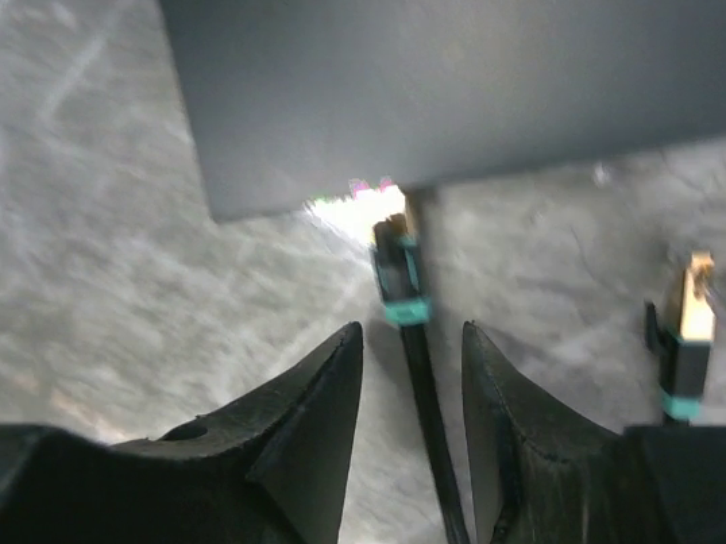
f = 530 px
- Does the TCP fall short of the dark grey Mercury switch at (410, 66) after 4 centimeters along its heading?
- No.
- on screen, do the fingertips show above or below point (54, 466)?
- Above.
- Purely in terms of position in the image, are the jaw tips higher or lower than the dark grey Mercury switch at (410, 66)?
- Lower.
